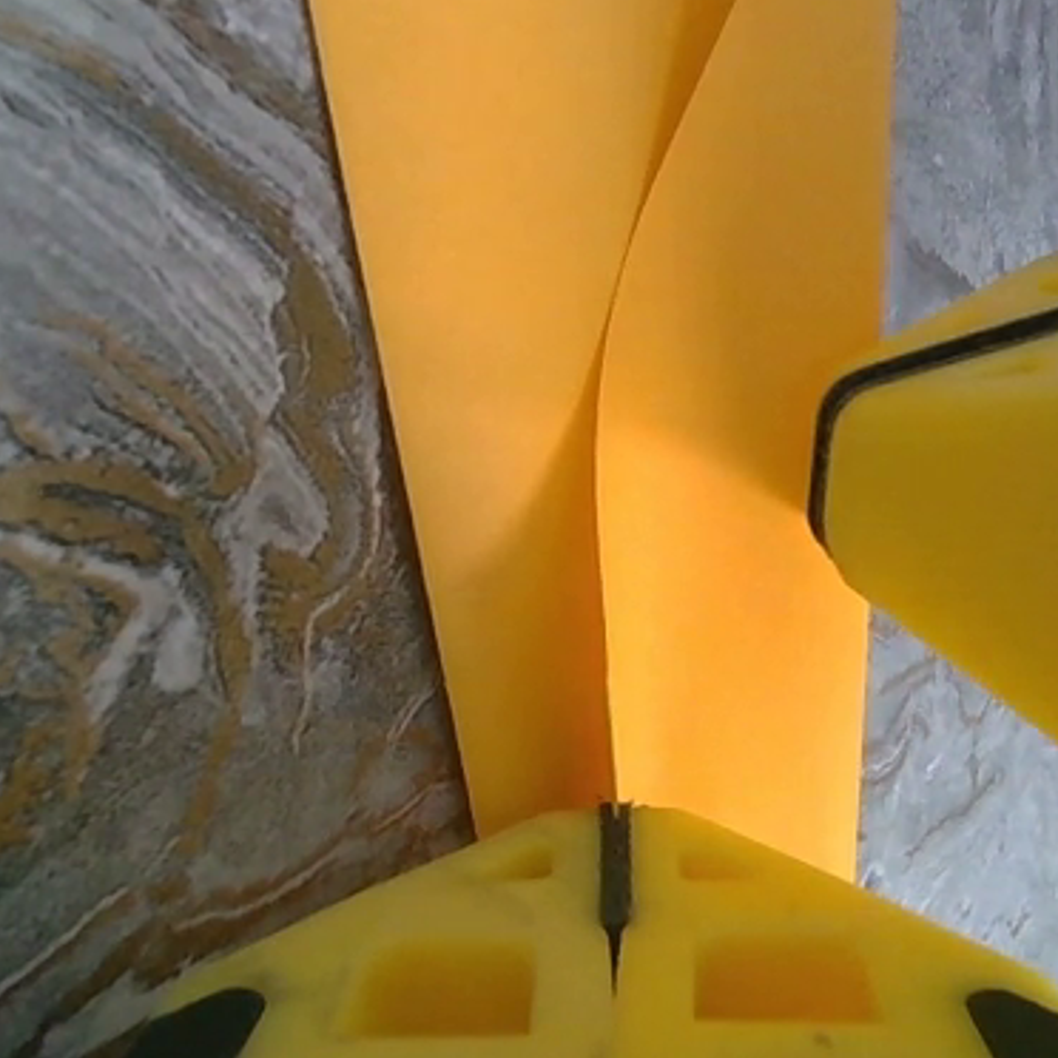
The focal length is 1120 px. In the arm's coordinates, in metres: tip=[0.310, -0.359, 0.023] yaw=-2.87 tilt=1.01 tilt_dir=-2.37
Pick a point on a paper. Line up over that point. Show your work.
Paper: pixel (604, 63)
Where the gripper would land: (529, 851)
Error right in the picture ≈ 0.003 m
Error up in the picture ≈ 0.069 m
Picture right, in the arm's axes = (cos(yaw), sin(yaw)) = (cos(-2.87), sin(-2.87)) = (-0.963, -0.268)
Picture up, in the arm's axes = (-sin(yaw), cos(yaw)) = (0.268, -0.963)
Move = error right × picture right + error up × picture up = 0.003 × (-0.963, -0.268) + 0.069 × (0.268, -0.963) = (0.016, -0.067) m
Goal = tip + move = (0.310, -0.359) + (0.016, -0.067) = (0.326, -0.426) m
Distance to move = √(0.016² + (-0.067)²) = 0.069 m
Lined up before moving (within 0.02 m)? 0.069 ≥ 0.02, so no
